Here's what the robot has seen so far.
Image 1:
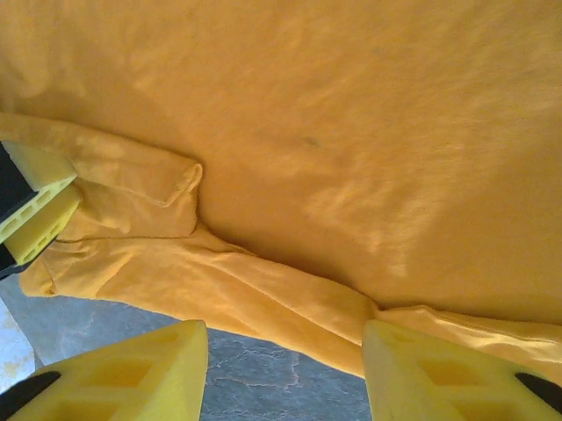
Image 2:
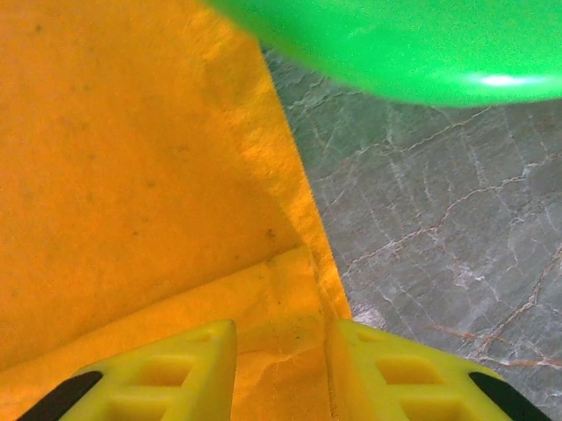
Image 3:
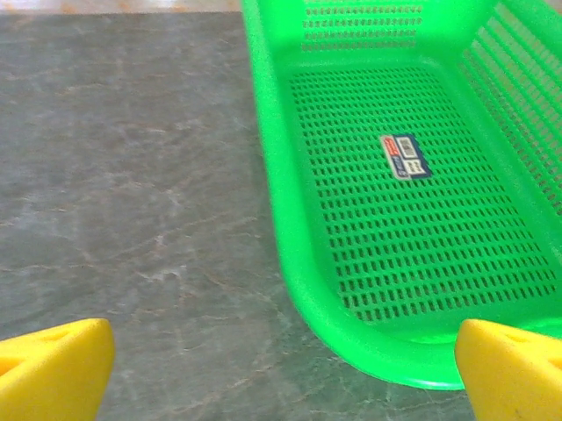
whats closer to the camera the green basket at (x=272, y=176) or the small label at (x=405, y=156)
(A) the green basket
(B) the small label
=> A
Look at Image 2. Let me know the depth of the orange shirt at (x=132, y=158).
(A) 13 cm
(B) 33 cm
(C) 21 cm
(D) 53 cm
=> A
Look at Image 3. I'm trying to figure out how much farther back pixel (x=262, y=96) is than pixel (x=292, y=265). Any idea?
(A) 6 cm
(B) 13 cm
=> A
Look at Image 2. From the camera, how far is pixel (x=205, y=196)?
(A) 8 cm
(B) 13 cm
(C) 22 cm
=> B
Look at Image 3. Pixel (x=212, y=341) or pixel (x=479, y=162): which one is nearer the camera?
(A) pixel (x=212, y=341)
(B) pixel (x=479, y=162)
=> A
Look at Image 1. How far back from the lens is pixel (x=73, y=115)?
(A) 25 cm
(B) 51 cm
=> A
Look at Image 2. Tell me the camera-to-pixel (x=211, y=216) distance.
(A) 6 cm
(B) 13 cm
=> B
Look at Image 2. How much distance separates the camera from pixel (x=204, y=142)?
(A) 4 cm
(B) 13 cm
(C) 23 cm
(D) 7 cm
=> B
